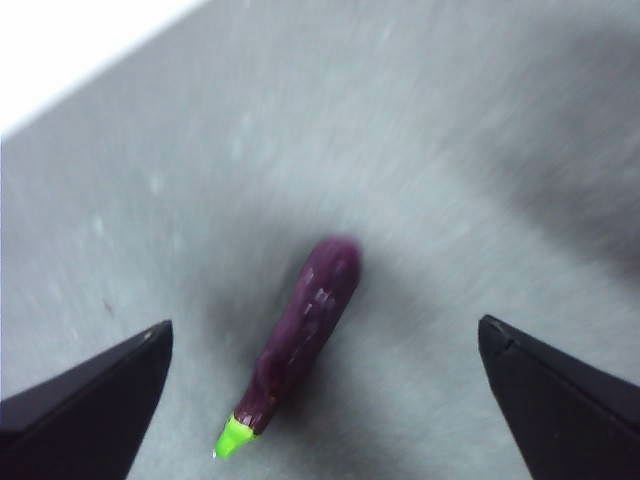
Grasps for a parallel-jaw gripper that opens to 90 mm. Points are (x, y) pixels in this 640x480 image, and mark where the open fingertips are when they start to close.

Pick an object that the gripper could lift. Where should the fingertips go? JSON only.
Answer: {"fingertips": [[268, 332], [330, 365]]}

